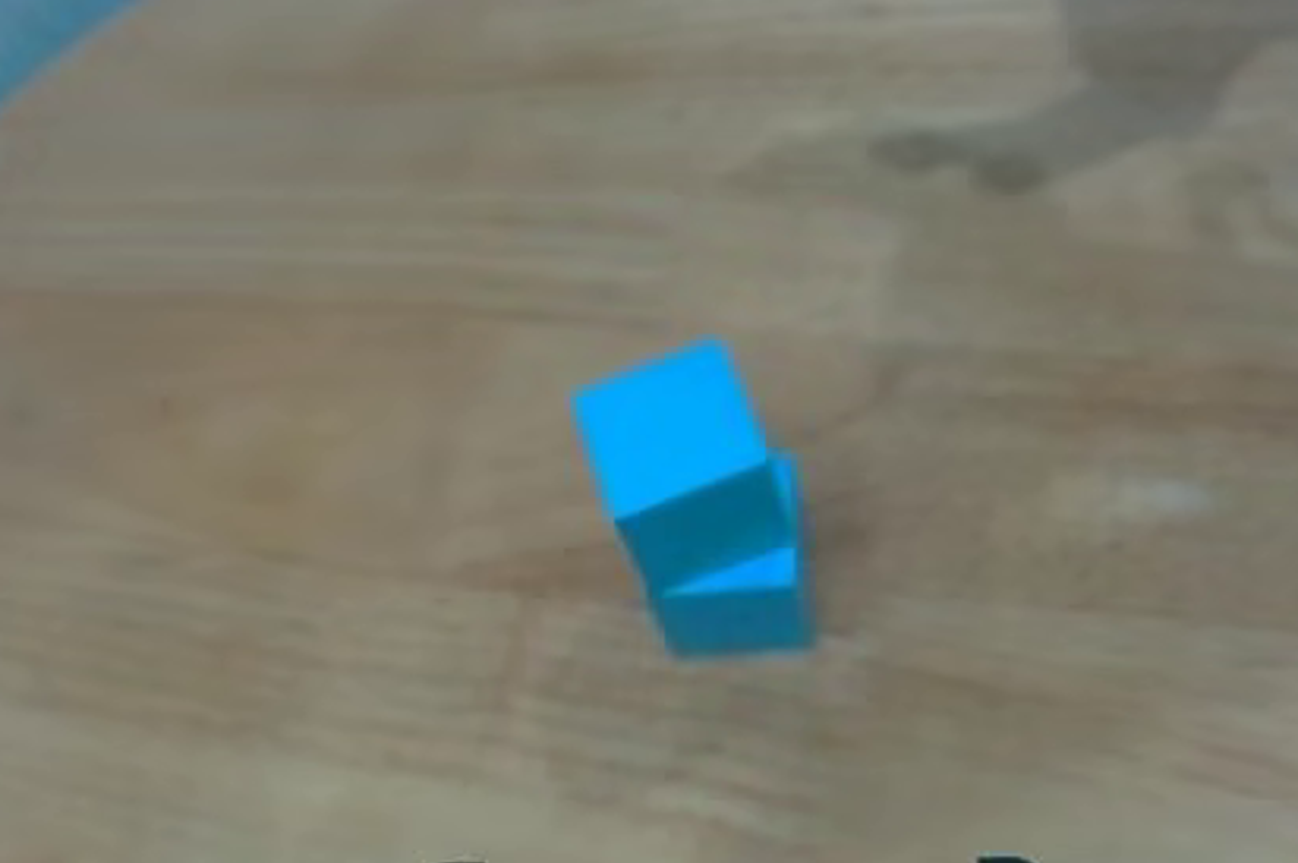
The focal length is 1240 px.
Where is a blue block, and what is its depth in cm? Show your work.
Position in the image: (675, 445)
Edges: (642, 367), (722, 565)
Size in pixels = sqrt((722 - 642)^2 + (565 - 367)^2) = 214 px
Real size ≈ 4.0 cm
Distance from the camera = focal length * real size / size in pixels = 1240 * 4.0 / 214 = 23.2 cm
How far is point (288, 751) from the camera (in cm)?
27.9
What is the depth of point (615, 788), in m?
0.26
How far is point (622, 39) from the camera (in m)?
0.36
